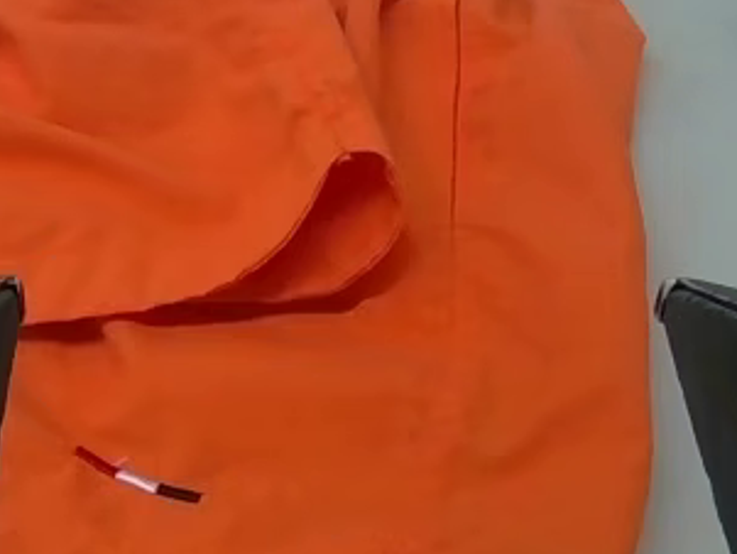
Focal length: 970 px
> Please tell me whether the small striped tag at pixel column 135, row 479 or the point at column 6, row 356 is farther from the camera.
Probably the small striped tag at pixel column 135, row 479.
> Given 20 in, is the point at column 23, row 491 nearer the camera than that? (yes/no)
yes
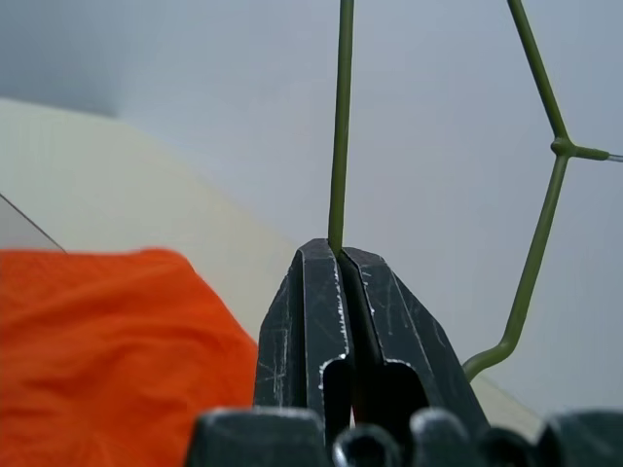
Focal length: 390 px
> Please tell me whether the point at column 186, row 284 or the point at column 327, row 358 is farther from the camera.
Probably the point at column 186, row 284.
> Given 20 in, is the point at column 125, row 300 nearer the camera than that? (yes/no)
yes
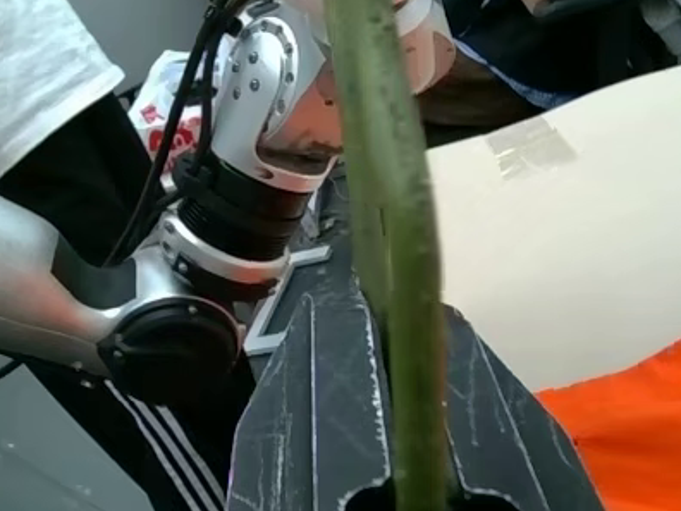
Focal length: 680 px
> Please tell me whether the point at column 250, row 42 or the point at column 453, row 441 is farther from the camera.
Probably the point at column 250, row 42.
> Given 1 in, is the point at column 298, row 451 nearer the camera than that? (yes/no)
no
